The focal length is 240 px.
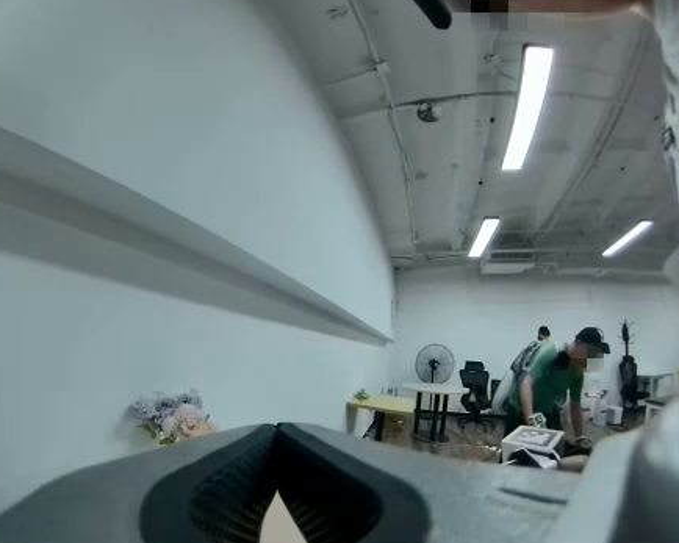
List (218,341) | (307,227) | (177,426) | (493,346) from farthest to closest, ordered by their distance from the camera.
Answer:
1. (493,346)
2. (307,227)
3. (218,341)
4. (177,426)

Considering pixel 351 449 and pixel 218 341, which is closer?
pixel 351 449

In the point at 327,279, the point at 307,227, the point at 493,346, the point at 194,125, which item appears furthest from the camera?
the point at 493,346

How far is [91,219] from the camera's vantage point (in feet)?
1.17

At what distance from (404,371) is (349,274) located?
3.59 meters

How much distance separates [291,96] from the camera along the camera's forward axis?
3.689ft

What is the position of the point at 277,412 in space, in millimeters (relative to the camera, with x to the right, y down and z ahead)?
(-271, 669, 966)

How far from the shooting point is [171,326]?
1.740 ft

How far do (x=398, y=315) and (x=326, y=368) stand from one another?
11.930 feet

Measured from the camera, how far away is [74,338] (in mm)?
281

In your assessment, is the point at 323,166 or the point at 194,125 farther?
the point at 323,166

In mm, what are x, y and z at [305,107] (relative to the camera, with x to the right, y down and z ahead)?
(-151, -977, 1297)

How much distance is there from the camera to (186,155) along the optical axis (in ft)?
1.56

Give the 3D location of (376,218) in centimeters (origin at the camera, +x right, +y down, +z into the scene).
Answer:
(50.8, -72.7, 333.7)

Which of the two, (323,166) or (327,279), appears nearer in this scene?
(327,279)

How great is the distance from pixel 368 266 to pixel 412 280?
3.04 meters

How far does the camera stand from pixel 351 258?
5.890ft

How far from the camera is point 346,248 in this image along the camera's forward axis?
171.3 cm

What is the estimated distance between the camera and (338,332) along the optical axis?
6.200 ft

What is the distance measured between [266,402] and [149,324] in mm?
652

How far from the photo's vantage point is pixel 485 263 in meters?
4.46

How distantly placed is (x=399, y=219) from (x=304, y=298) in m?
2.82

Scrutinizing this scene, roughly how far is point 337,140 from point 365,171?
91.1cm
